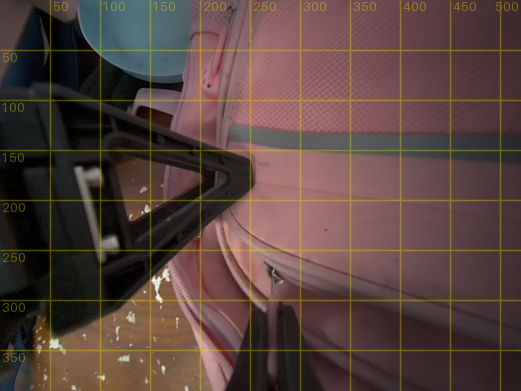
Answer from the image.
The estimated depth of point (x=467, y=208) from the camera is 81 mm.
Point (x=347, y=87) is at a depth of 102 mm.
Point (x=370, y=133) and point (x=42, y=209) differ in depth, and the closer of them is point (x=42, y=209).
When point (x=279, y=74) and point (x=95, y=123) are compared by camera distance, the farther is point (x=279, y=74).
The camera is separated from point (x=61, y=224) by 71 mm.
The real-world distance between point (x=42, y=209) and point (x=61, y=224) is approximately 8 mm.
